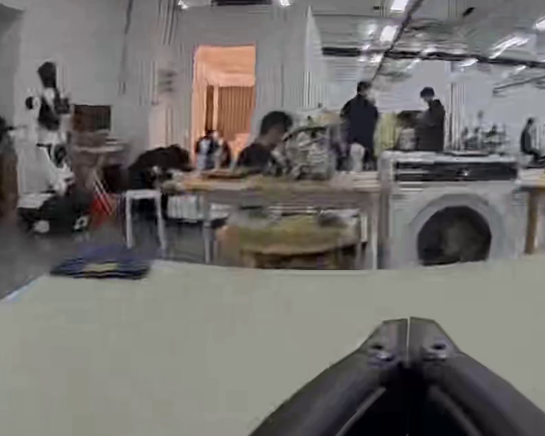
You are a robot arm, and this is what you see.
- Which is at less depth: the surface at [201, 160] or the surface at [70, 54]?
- The surface at [201, 160] is in front.
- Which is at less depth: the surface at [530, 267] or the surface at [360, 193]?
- The surface at [530, 267] is in front.
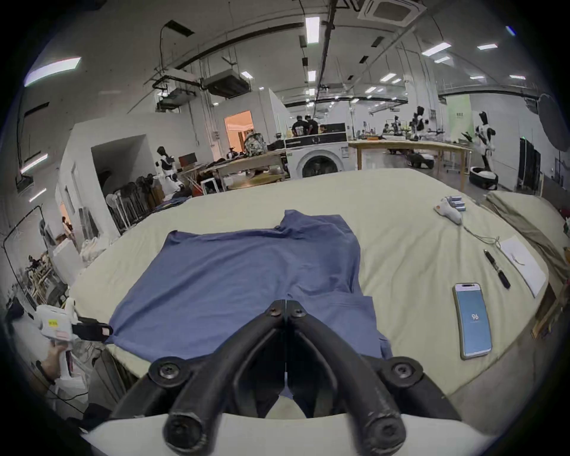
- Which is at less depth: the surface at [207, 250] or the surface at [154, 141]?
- The surface at [207, 250] is in front.
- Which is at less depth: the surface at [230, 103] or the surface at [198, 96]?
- The surface at [198, 96] is in front.
